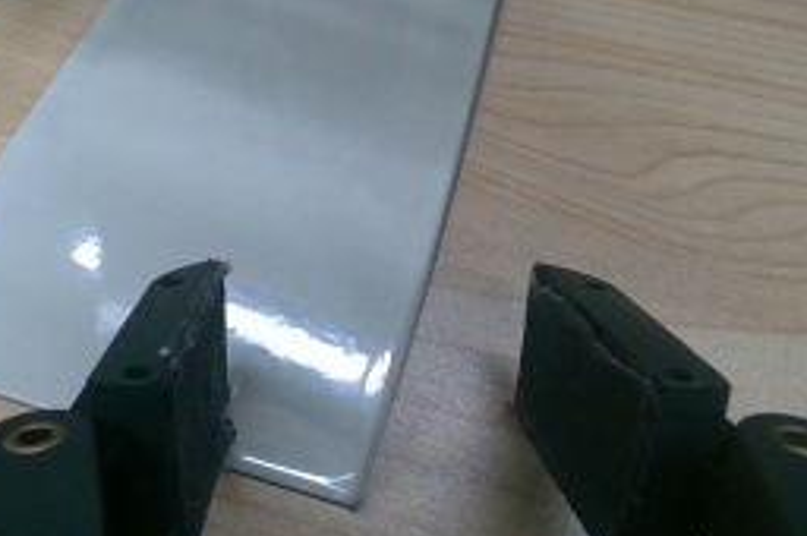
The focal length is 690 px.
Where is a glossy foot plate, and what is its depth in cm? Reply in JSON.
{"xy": [244, 130], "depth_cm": 13.7}
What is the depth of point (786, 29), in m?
0.152
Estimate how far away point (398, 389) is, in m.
0.110
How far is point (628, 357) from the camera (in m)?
0.072
